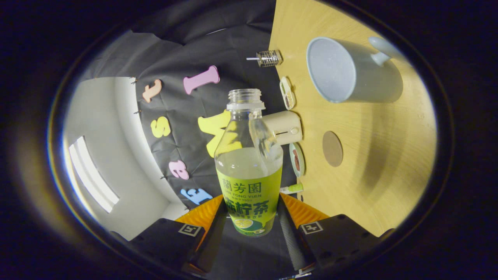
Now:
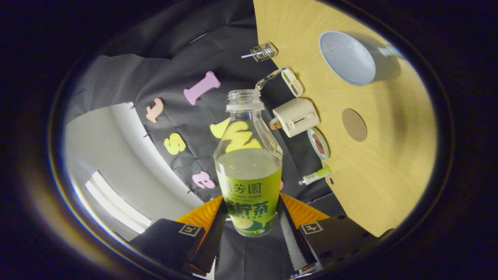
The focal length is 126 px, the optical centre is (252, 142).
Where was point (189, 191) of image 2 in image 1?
[162, 177]
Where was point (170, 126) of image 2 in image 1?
[162, 109]
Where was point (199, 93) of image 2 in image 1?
[197, 84]
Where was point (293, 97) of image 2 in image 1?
[284, 109]
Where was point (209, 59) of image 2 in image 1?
[217, 54]
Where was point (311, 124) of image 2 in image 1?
[292, 139]
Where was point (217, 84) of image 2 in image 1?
[216, 80]
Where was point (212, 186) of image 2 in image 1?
[186, 177]
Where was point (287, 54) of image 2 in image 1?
[290, 65]
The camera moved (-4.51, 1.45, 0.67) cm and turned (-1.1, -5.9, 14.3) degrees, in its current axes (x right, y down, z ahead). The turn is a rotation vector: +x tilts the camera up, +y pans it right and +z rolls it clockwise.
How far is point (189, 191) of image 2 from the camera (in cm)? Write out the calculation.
Match in image 1: (162, 177)
Lens distortion: too large to triangulate
Depth by eye ~ 116.3 cm
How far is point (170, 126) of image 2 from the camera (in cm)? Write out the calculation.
Match in image 1: (162, 109)
Lens distortion: too large to triangulate
Depth by eye ~ 86.9 cm
